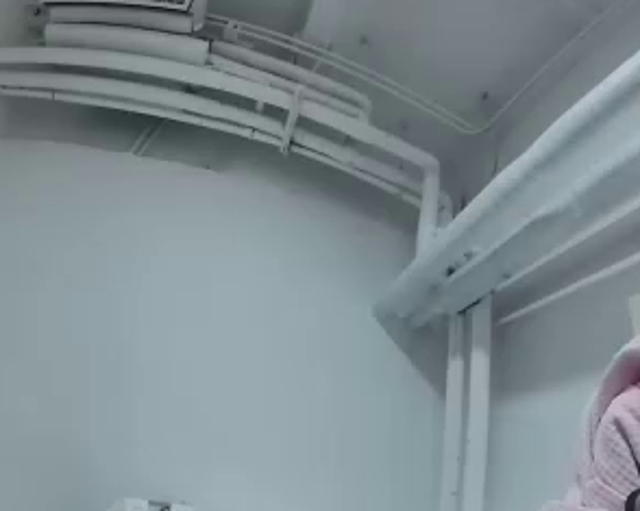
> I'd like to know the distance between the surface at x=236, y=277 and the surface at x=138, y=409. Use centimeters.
76.3 cm
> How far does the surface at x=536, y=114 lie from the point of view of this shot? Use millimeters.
1534 mm
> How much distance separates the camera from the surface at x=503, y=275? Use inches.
45.7 in
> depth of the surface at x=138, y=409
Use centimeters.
131.2 cm
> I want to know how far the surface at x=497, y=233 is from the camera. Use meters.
1.059 m
